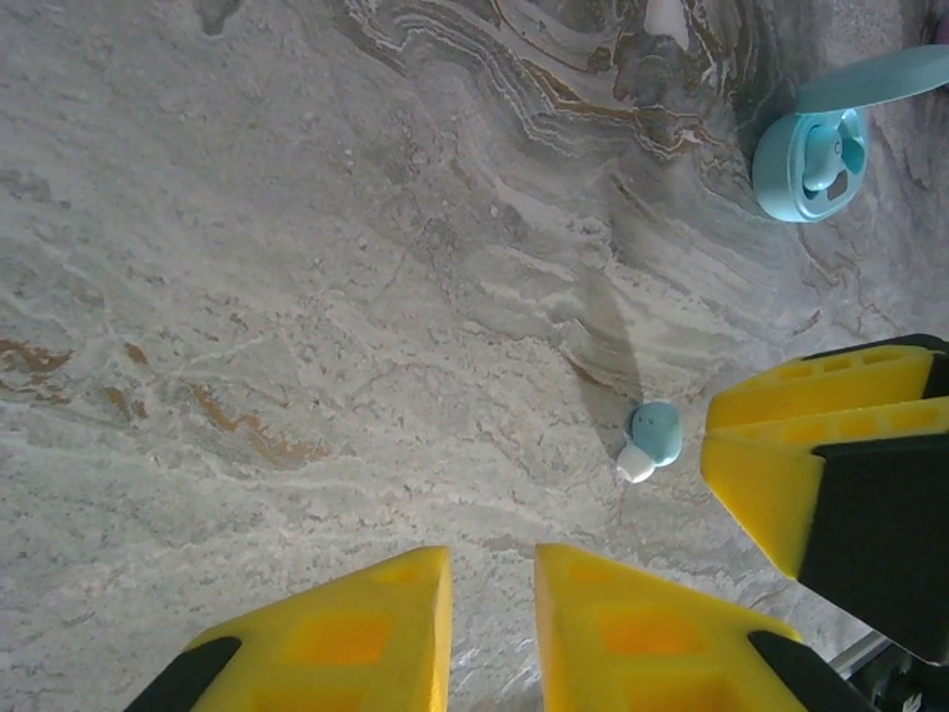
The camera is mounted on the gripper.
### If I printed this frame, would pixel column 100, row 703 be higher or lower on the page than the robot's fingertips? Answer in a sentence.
Pixel column 100, row 703 is lower in the frame.

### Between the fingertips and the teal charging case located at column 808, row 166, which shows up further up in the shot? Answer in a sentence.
The teal charging case located at column 808, row 166 is further up in the shot.

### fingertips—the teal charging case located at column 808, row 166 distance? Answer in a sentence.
The distance separating the teal charging case located at column 808, row 166 from the fingertips is 18.6 centimetres.

